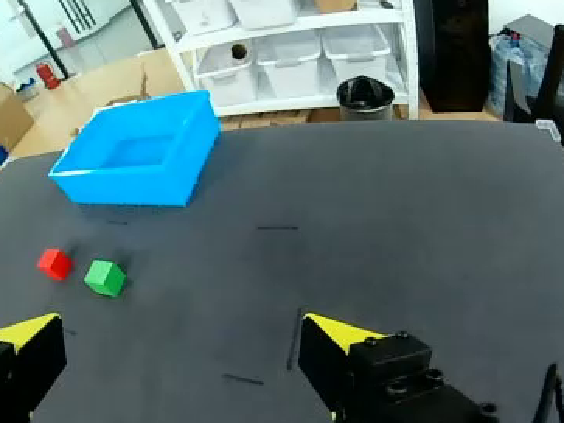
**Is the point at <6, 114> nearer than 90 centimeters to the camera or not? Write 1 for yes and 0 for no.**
0

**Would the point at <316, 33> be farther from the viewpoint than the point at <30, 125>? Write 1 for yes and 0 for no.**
0

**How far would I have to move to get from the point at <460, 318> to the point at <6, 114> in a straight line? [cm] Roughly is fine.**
353 centimeters

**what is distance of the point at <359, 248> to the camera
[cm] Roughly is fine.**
31 centimeters

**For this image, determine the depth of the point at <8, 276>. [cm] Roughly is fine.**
37 centimeters

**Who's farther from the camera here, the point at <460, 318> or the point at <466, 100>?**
The point at <466, 100>

